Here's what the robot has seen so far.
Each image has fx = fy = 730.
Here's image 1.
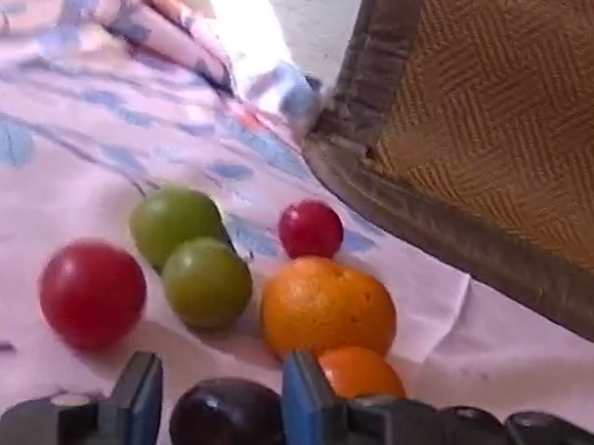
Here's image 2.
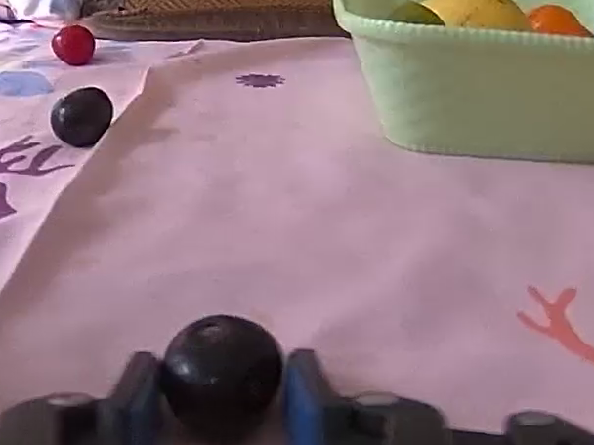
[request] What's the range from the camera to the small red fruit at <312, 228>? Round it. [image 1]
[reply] Maybe 27 centimeters.
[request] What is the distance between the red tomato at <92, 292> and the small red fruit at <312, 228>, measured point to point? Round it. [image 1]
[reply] Just about 11 centimeters.
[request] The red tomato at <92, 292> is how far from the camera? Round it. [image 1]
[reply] I'd estimate 19 centimeters.
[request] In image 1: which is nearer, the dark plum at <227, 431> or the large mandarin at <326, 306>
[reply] Closer: the dark plum
